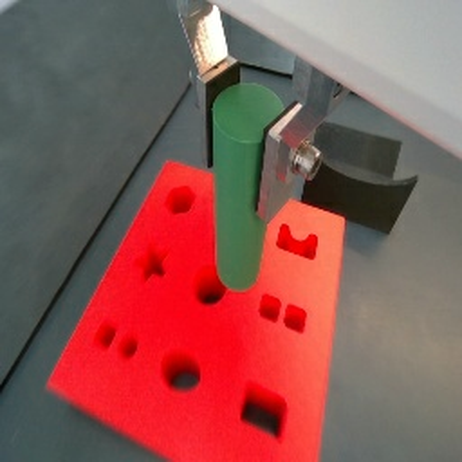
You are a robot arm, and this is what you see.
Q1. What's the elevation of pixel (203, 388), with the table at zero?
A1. 5.0 centimeters

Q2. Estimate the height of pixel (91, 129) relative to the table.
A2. 6.5 centimeters

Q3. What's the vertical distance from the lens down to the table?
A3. 29.8 centimeters

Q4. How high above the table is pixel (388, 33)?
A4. 27.0 centimeters

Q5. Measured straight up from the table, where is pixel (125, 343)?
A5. 4.3 centimeters

